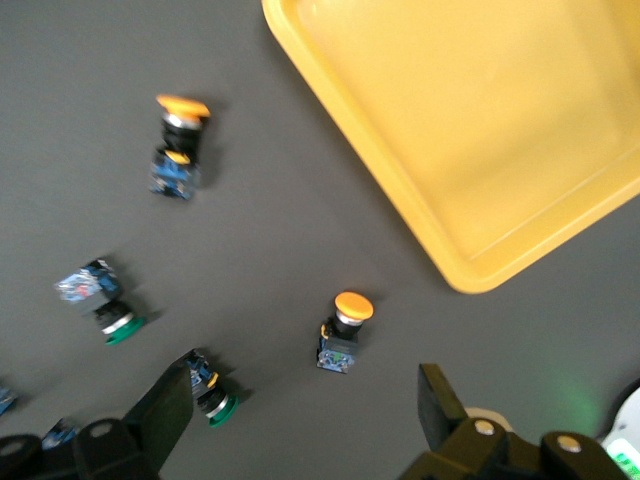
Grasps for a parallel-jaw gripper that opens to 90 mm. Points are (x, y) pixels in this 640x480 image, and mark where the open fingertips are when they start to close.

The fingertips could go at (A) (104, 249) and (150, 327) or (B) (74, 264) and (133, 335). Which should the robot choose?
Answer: B

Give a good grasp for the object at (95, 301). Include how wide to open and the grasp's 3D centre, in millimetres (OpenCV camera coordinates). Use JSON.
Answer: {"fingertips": [[81, 260], [133, 335]], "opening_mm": 90, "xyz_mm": [-210, 57, 376]}

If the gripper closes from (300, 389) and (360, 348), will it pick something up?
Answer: No

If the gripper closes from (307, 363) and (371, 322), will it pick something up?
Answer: Yes

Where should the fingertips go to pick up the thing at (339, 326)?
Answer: [[311, 321], [366, 333]]

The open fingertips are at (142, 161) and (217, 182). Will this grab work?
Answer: Yes

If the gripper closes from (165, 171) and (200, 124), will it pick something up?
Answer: No

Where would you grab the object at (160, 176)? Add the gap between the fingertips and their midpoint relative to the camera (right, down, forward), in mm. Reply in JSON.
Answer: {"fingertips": [[151, 140], [212, 155]], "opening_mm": 52, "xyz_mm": [-120, -80, 330]}

